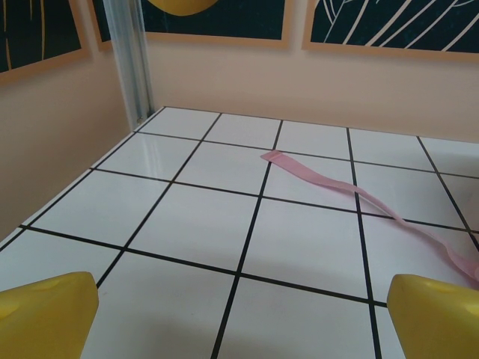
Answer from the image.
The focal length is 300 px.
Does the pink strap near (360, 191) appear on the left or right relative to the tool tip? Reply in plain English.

For alignment with the pink strap near (360, 191), the direction of travel is right.

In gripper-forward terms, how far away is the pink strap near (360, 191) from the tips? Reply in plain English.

Along where the gripper points, the separation between its tips and the pink strap near (360, 191) is 21.2 cm.

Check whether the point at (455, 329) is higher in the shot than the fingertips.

No.

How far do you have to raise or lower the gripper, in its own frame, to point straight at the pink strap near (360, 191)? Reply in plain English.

For the arm to point straight at the pink strap near (360, 191), its up/down shift in gripper coordinates is 7.8 cm down.

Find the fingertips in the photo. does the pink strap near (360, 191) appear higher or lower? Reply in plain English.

The pink strap near (360, 191) is higher in the photo.

